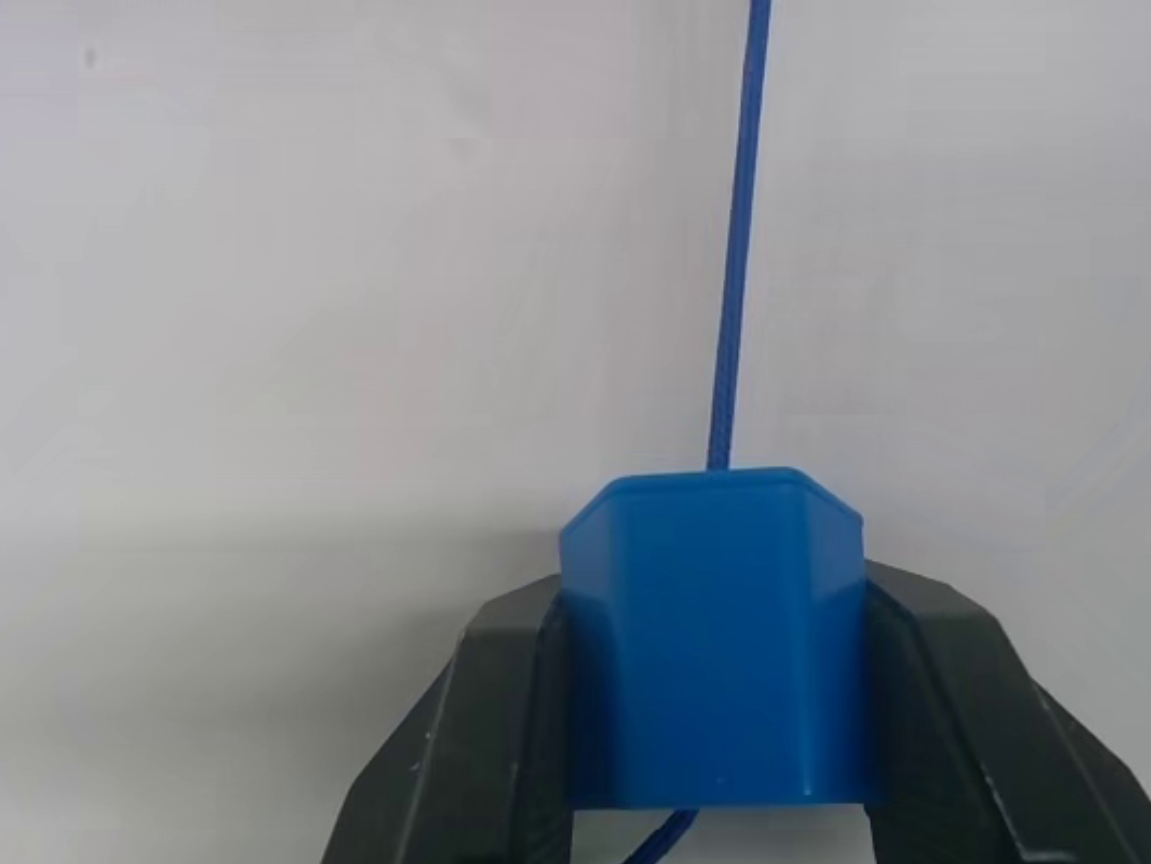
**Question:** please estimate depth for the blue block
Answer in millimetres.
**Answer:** 78

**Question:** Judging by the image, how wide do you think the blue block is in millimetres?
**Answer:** 28

